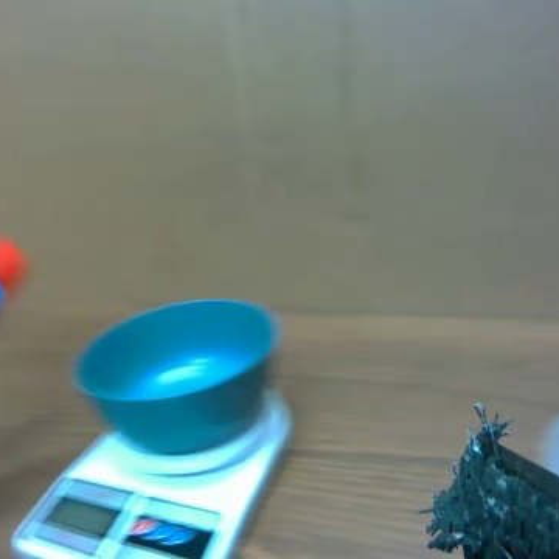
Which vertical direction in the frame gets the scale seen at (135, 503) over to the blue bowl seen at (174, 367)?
up
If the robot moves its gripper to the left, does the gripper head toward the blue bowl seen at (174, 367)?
yes
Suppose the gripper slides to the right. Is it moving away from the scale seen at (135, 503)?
yes
